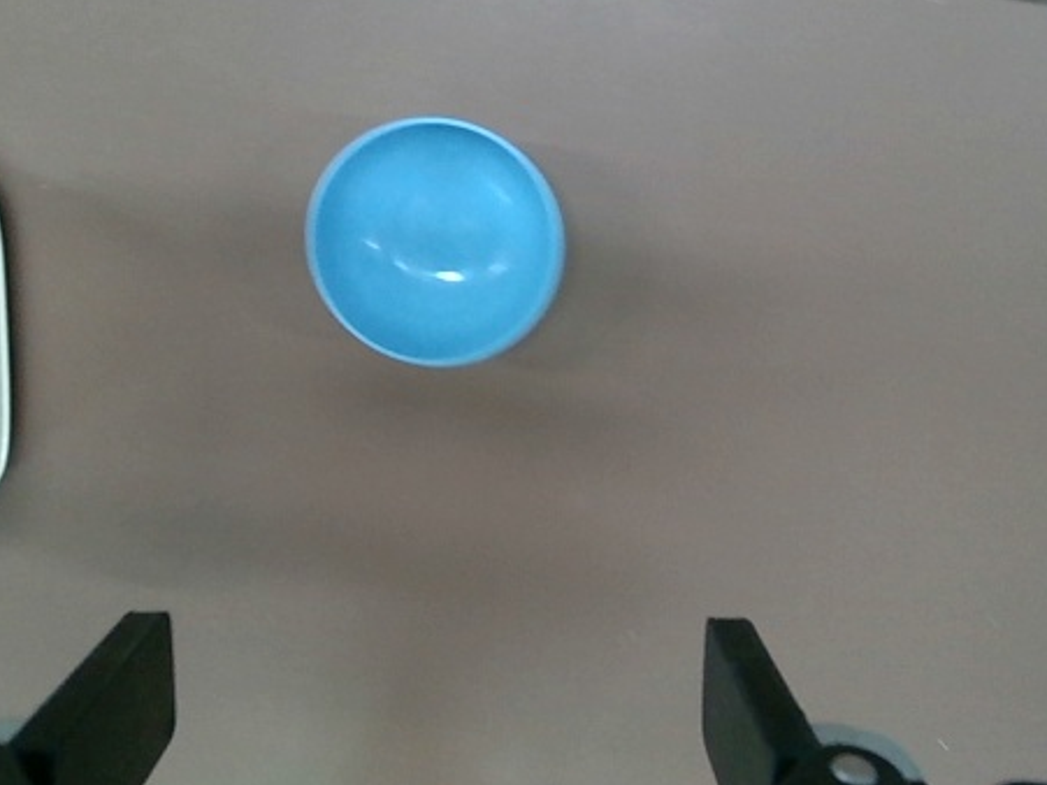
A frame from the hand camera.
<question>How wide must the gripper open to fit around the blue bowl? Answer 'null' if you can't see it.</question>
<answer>13.9 centimeters</answer>
